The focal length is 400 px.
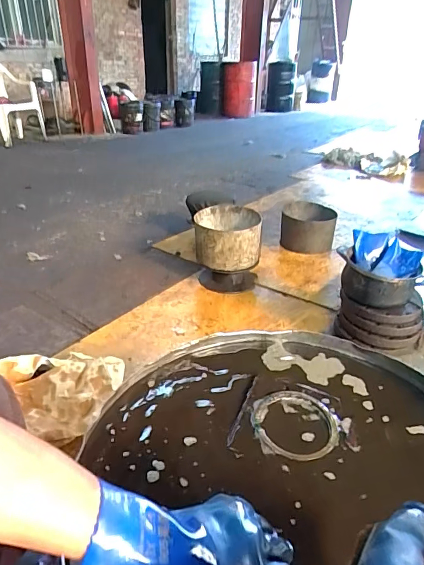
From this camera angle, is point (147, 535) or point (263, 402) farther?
point (263, 402)

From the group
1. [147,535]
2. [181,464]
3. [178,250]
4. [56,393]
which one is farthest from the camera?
[178,250]

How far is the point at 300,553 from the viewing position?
441 mm

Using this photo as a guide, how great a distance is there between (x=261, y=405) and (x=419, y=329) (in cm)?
90.0

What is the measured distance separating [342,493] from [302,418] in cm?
12.2

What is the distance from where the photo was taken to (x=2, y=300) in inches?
63.78

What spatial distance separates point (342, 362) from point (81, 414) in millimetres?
669

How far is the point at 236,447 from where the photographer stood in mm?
563

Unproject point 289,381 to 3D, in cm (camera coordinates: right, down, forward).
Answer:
(13.0, 16.5, 67.6)

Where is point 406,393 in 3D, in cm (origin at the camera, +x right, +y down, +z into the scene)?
(31.7, 18.0, 65.7)

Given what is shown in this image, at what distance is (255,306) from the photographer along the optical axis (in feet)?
5.454

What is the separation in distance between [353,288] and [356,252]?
0.431ft

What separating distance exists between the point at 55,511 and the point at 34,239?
193.6 centimetres

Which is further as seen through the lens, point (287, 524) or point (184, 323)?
point (184, 323)

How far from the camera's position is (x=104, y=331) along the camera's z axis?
142.2 centimetres

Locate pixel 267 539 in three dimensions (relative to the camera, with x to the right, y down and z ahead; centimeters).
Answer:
(5.6, 26.1, 41.0)

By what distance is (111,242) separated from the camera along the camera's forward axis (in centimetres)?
208.2

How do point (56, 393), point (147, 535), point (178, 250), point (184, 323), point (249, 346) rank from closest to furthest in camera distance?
point (147, 535), point (249, 346), point (56, 393), point (184, 323), point (178, 250)

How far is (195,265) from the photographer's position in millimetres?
1915

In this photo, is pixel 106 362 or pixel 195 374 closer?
pixel 195 374

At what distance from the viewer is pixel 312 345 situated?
29.97 inches

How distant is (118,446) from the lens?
0.560 meters

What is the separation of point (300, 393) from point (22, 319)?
3.979 feet
